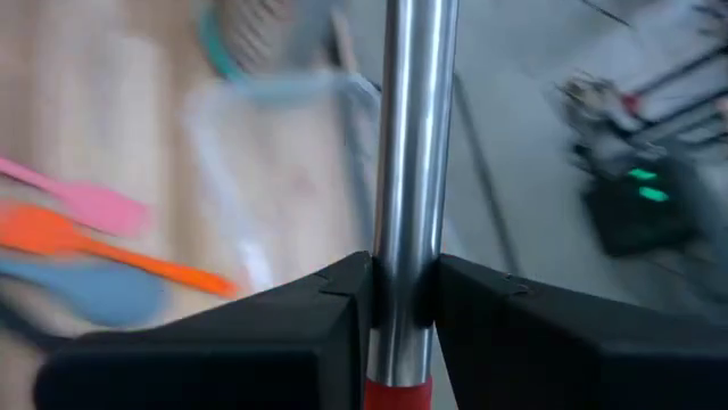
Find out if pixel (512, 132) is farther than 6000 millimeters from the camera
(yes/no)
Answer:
no
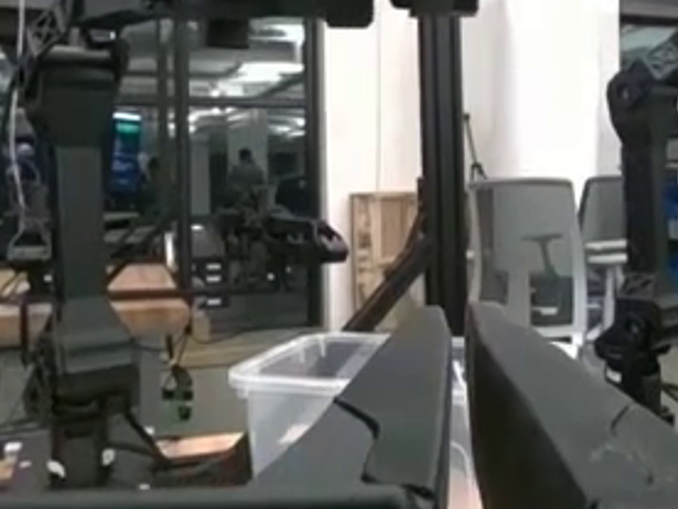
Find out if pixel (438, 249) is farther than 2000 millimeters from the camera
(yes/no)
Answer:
no
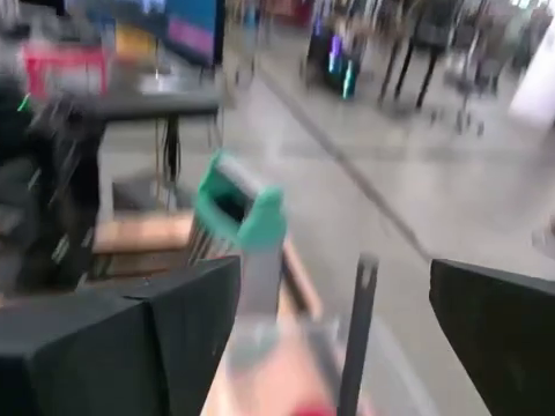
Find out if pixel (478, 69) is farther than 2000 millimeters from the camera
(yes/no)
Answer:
yes
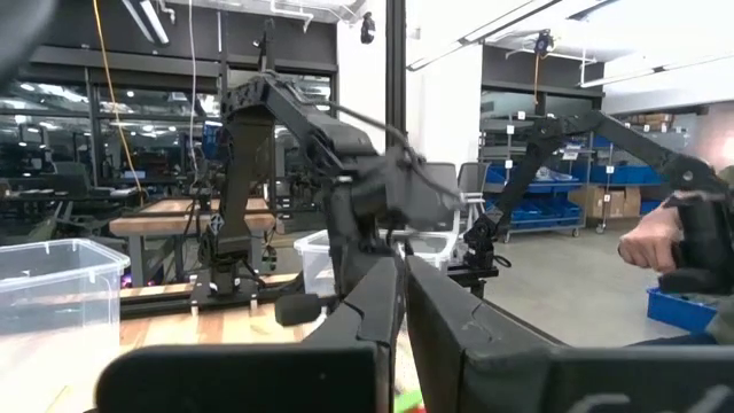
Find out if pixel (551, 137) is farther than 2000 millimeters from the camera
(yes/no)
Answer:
no
